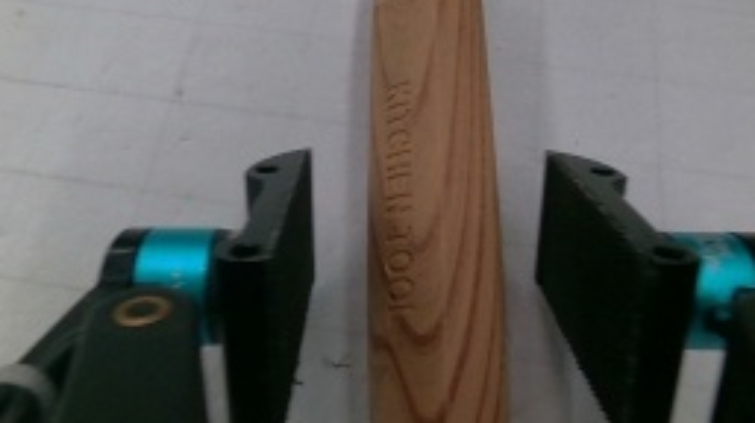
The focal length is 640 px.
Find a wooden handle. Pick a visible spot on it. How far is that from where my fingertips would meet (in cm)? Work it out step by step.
Where the fingertips would meet: at (421, 215), depth ~ 11.4 cm
Wooden handle: at (436, 186), depth ~ 9.7 cm
Ahead = object depth - fingertip depth = 9.7 - 11.4 = -1.7 cm
Right of the fingertips ~ 0.1 cm
Down from the fingertips ~ -0.6 cm
Straight-line distance = sqrt(ahead**2 + right**2 + down**2) = sqrt((-1.7)**2 + 0.1**2 + (-0.6)**2) = 1.8 cm
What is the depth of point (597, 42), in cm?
13.3
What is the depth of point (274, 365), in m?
0.075
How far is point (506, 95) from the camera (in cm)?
12.7
